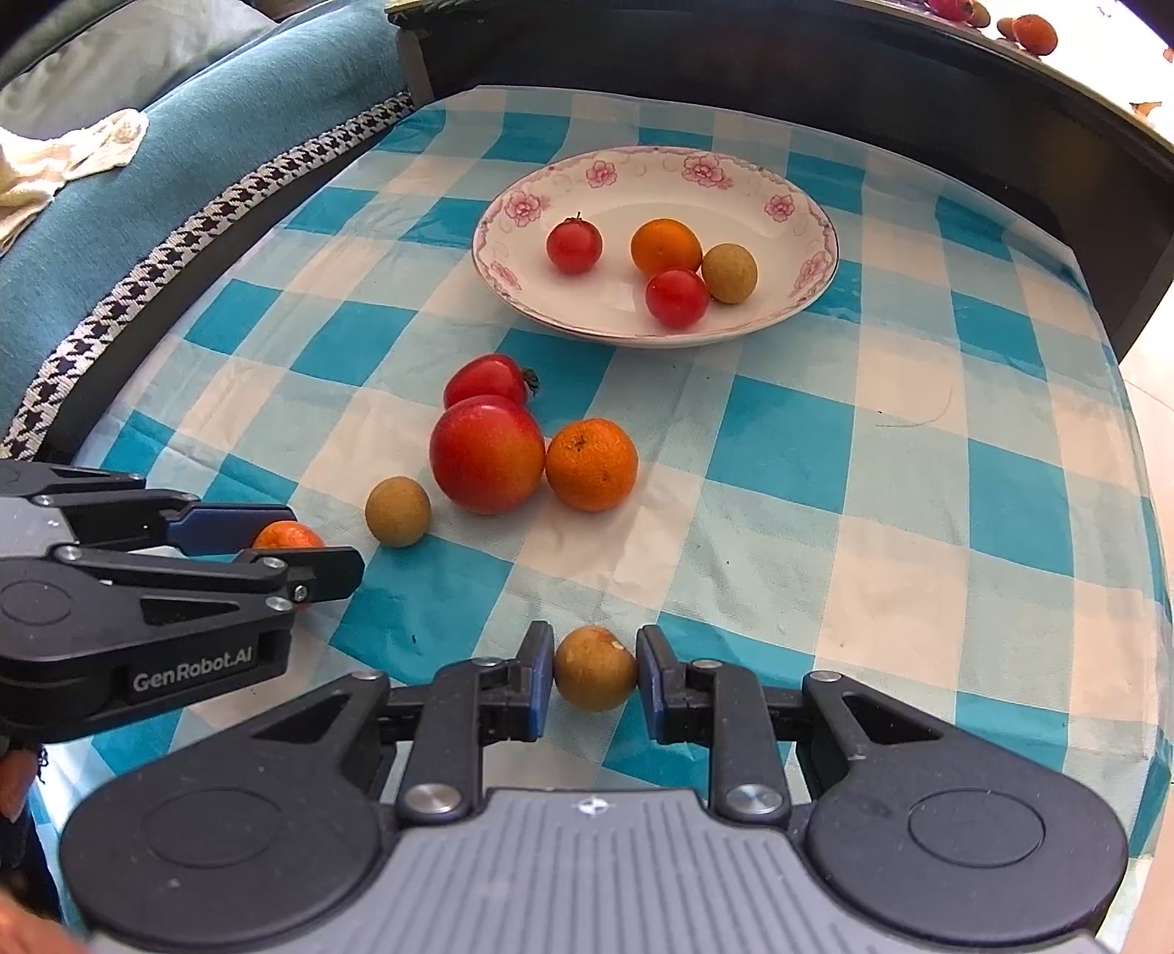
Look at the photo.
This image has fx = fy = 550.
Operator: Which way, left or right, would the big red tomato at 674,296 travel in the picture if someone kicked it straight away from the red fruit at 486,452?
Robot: right
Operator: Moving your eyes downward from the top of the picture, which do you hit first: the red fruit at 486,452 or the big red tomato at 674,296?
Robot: the big red tomato
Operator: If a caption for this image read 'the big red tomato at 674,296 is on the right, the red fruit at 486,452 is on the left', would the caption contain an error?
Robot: no
